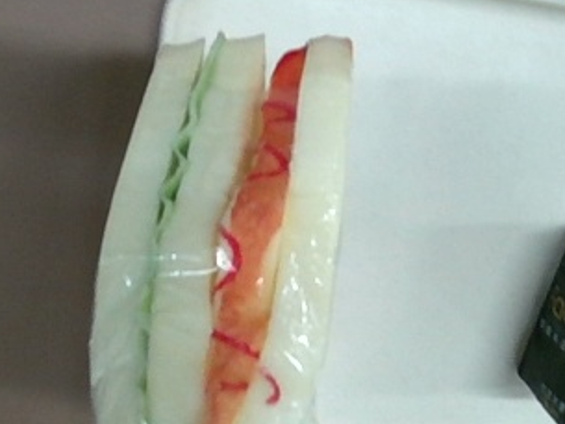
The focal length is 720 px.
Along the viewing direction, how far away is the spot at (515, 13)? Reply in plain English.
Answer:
Around 284 mm.
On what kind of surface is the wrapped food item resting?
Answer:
It rests mostly on a plain white surface, with a darker brownish-grey area to the left.
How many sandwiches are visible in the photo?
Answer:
One
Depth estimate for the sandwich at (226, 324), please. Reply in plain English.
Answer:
Approximately 140 mm.
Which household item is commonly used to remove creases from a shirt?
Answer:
An iron
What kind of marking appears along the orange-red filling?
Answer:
Thin, curving red lines
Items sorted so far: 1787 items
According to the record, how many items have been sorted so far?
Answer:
1787 items
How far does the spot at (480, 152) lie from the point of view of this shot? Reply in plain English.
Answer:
298 mm or so.
